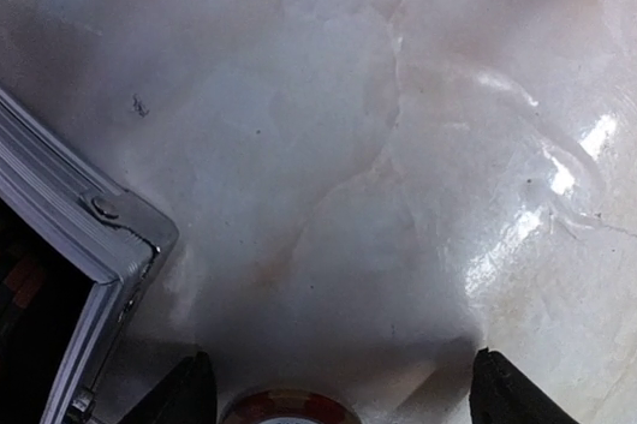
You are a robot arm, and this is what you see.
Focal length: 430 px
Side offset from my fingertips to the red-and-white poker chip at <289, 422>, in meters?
Left by 0.013 m
